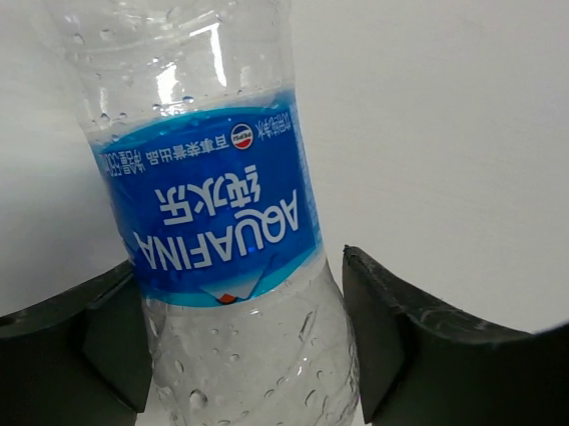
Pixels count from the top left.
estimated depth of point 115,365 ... 0.093m
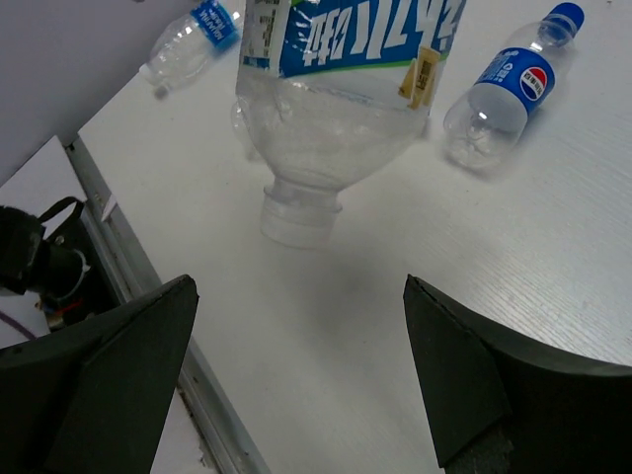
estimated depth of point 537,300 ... 0.299m
